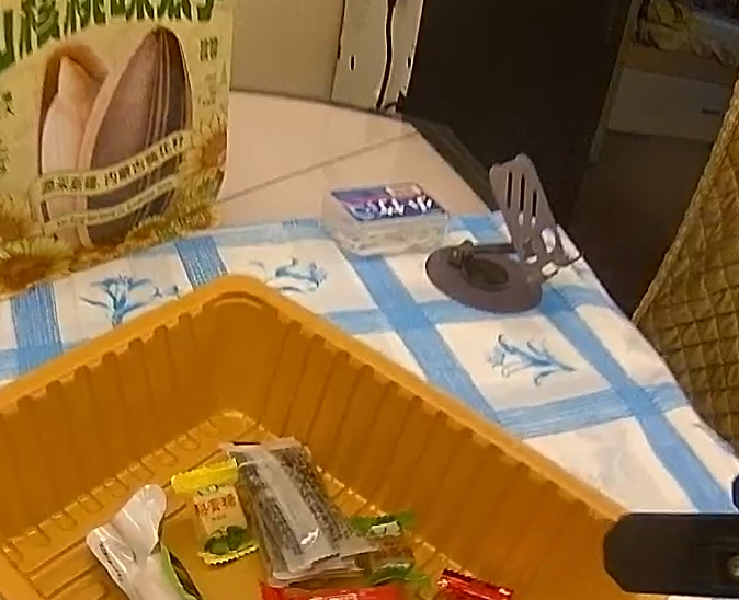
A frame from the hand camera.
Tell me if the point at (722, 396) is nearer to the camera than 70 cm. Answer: no
